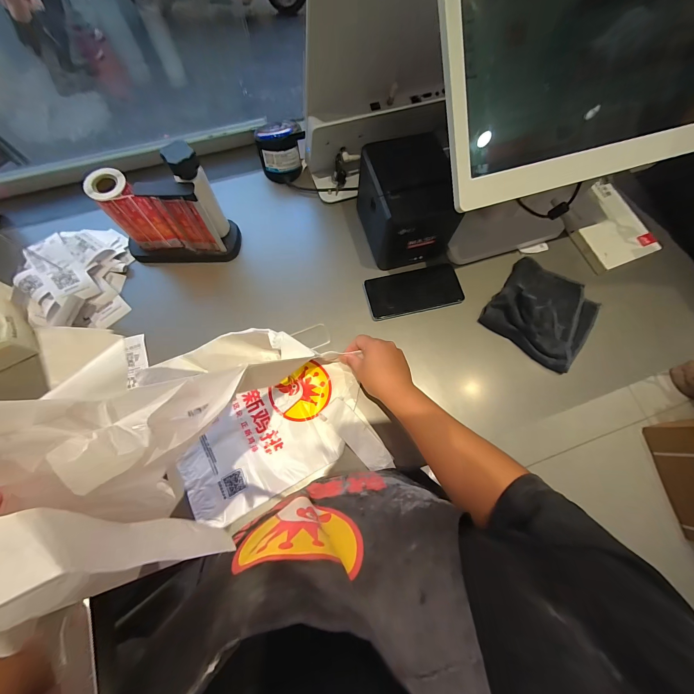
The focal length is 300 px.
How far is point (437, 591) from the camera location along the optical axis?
0.608 ft

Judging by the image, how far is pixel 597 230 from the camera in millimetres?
539

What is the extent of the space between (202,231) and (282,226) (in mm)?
243

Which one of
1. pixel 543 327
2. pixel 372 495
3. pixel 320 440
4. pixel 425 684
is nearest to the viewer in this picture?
pixel 425 684

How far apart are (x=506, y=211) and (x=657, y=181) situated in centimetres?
29.8

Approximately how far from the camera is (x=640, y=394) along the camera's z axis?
51.10 inches

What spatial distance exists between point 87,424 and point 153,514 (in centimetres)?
8.9

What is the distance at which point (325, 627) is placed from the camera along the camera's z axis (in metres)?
0.141

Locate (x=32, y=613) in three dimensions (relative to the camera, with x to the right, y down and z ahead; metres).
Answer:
(-0.158, 0.133, 0.151)

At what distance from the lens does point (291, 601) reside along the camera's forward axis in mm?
151

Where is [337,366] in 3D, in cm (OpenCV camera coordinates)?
(-1.5, 3.0, 47.3)

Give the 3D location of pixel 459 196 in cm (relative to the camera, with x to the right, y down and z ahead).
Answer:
(12.9, -17.2, 34.5)

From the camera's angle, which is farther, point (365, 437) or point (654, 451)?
point (654, 451)

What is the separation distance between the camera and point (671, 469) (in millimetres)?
1171

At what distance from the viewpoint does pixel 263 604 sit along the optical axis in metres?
0.154

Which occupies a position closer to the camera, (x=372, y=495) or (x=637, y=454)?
(x=372, y=495)

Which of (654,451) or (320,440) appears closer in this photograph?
(320,440)

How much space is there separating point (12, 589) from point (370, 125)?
64.2 cm

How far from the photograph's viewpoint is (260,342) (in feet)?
1.521

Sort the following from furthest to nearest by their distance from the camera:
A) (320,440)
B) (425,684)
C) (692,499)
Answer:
(692,499) → (320,440) → (425,684)

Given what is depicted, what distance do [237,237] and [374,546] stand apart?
19.85 inches

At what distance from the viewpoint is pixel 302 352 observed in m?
0.407

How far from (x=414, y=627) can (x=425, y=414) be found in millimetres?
206
